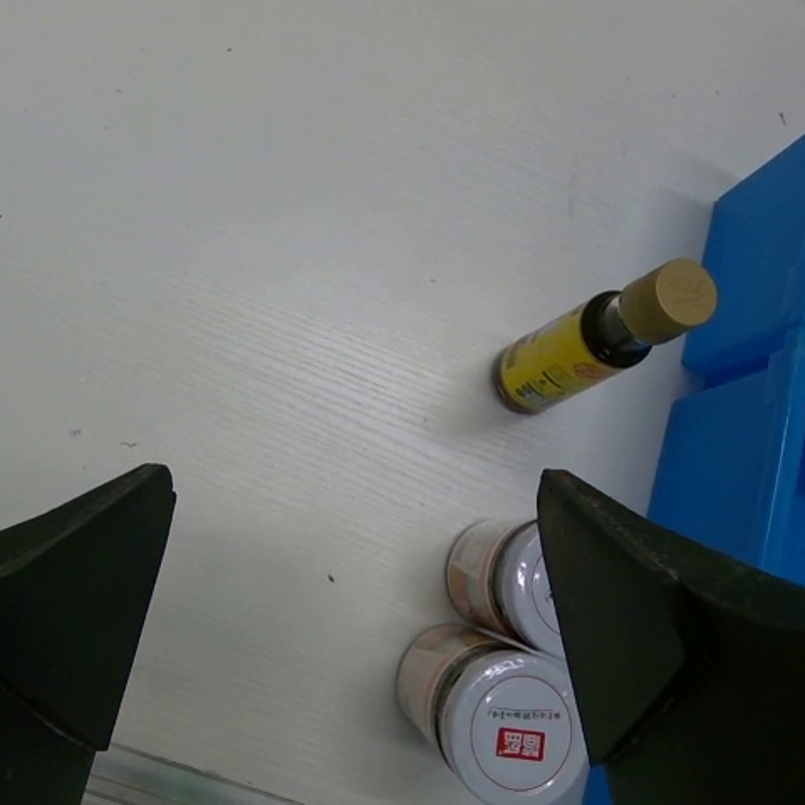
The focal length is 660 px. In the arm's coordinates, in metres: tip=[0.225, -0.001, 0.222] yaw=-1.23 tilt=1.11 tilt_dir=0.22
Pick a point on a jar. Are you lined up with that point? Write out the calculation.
Jar: pixel (490, 703)
Going straight down, the gripper lands at: (273, 523)
Gap right in the picture ~ 0.082 m
Gap up in the picture ~ -0.077 m
Picture right, in the arm's axes = (cos(yaw), sin(yaw)) = (cos(-1.23), sin(-1.23)) = (0.334, -0.942)
Picture up, in the arm's axes = (-sin(yaw), cos(yaw)) = (0.942, 0.334)
Move = gap right * picture right + gap up * picture up = 0.082 * (0.334, -0.942) + (-0.077) * (0.942, 0.334) = (-0.045, -0.103) m
New position = tip + move = (0.225, -0.001) + (-0.045, -0.103) = (0.180, -0.104) m
Distance to move = sqrt((-0.045)**2 + (-0.103)**2) = 0.112 m
Lined up (within 0.02 m)? 0.112 >= 0.02, so no
